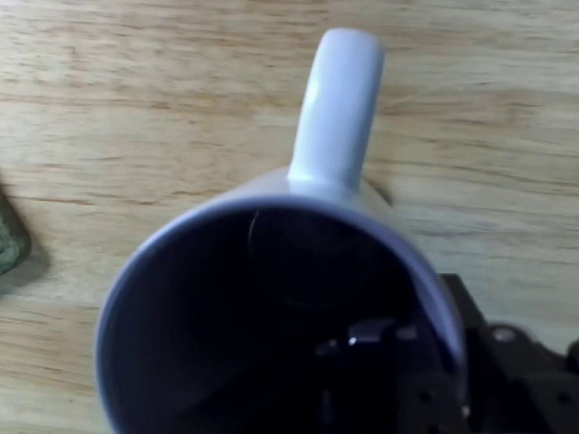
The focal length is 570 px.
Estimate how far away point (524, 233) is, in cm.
25.1
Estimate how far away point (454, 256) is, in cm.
25.6
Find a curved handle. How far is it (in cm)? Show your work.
Pixel: (336, 112)
Opposite edges: (302, 104), (373, 118)
Size in pixels = sqrt((373 - 302)^2 + (118 - 104)^2) = 72 px
Real size: about 1.8 cm
Depth = focal length * real size / size in pixels = 570 * 1.8 / 72 = 14.2 cm
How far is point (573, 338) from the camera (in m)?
0.267
